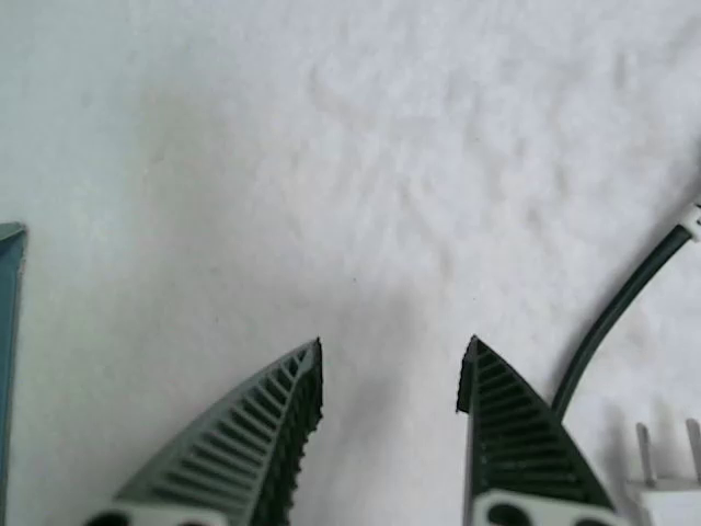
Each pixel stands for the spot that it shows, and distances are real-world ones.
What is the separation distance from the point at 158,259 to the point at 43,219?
0.163 ft

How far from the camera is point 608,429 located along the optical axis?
13.6cm

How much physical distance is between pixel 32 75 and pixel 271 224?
0.385 ft

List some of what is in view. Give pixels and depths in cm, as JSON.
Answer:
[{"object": "loose plug", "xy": [670, 487], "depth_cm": 13.1}, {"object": "table", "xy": [383, 164], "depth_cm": 15.9}]

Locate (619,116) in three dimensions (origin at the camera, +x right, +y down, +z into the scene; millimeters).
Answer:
(79, -44, 147)

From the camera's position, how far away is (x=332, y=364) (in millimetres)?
153

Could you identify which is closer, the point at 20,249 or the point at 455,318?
the point at 455,318

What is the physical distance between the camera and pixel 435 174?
0.15m

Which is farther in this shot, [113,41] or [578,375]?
[113,41]

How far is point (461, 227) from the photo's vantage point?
15.1 centimetres

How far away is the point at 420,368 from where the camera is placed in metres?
0.15

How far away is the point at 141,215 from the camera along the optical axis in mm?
173

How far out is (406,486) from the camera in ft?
0.47

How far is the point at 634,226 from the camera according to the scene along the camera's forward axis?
142 mm

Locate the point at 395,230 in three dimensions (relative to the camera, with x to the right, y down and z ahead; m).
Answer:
(0.014, -0.011, 0.155)

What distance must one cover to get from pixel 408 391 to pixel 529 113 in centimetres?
9.2

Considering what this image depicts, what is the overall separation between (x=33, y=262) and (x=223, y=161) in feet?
0.26
